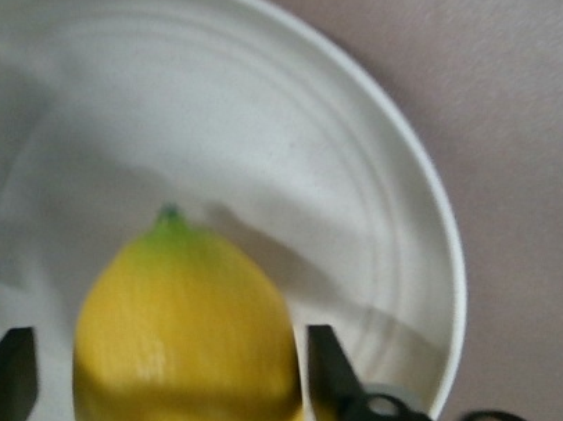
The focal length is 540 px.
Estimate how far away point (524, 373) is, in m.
0.164
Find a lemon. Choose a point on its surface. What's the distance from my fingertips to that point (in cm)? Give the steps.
Where the fingertips would meet: pixel (171, 339), depth ~ 16.4 cm
Lemon: pixel (186, 377), depth ~ 11.2 cm
Forward = object depth - fingertip depth = 11.2 - 16.4 = -5.2 cm
Right of the fingertips ~ 0.6 cm
Down from the fingertips ~ -1.1 cm
Distance = sqrt(forward**2 + right**2 + down**2) = sqrt((-5.2)**2 + 0.6**2 + (-1.1)**2) = 5.3 cm
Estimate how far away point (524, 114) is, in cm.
14.2
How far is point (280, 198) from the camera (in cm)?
15.3
